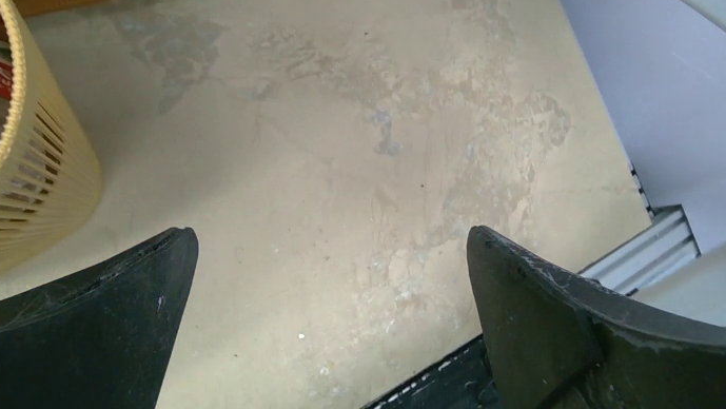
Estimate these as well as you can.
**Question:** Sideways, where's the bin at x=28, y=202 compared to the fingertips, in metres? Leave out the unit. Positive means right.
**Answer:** -0.147

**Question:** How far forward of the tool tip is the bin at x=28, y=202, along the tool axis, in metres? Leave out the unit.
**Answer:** 0.046

